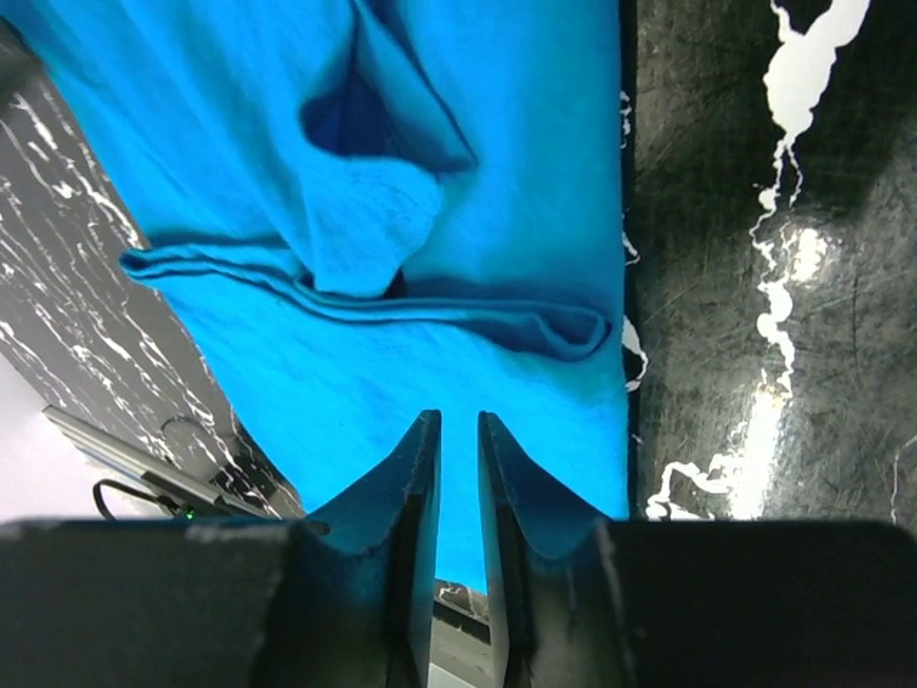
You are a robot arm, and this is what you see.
**Robot self-check: advance 7.9 centimetres in gripper direction; still short of the blue fabric @ (301,151)?**
No

**Which way is the blue fabric @ (301,151), left or right of the gripper jaws?**
Left

